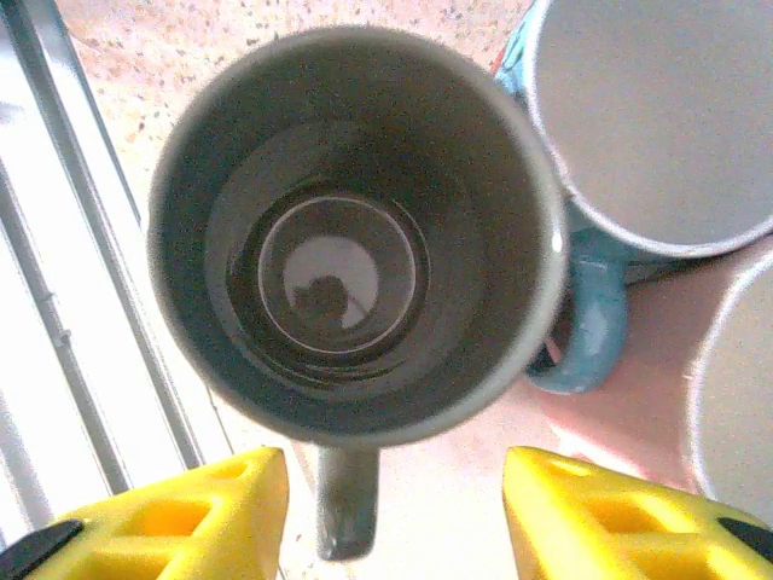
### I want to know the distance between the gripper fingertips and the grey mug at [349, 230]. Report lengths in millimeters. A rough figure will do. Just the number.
120

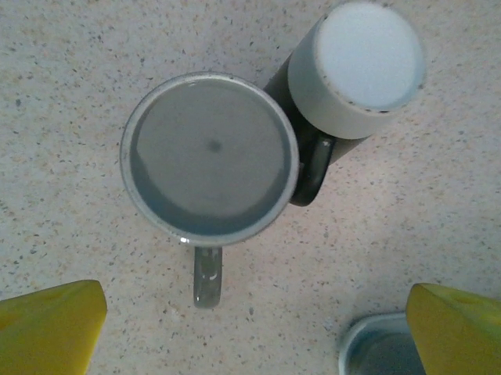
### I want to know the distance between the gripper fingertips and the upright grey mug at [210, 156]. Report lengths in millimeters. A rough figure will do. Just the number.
63

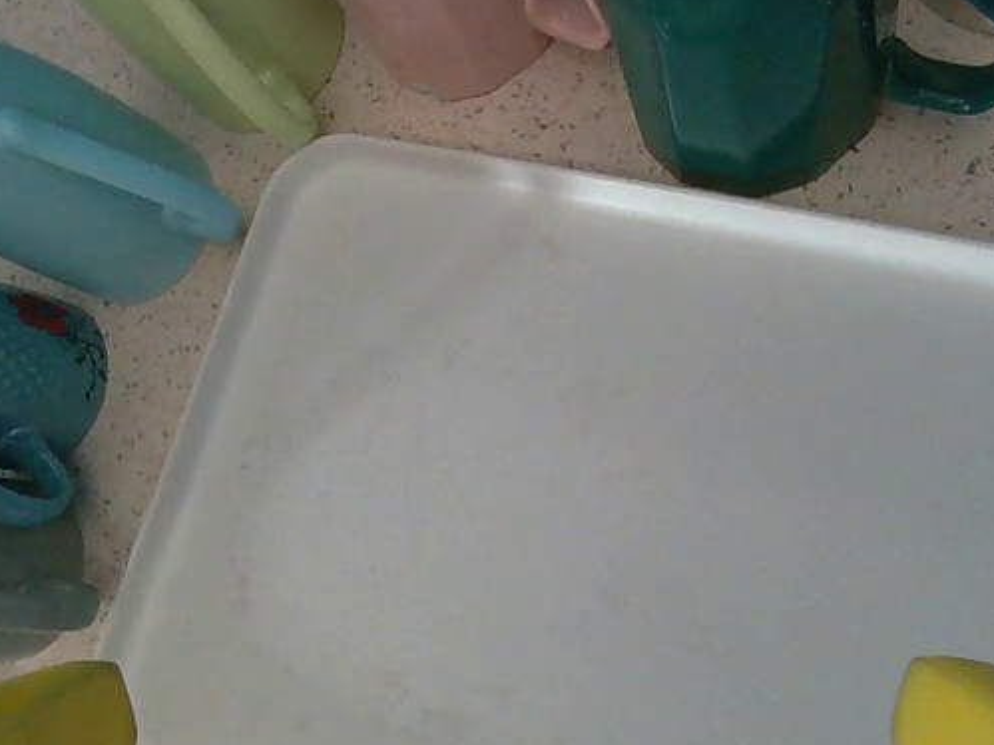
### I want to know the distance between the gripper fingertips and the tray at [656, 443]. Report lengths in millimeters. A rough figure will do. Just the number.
173

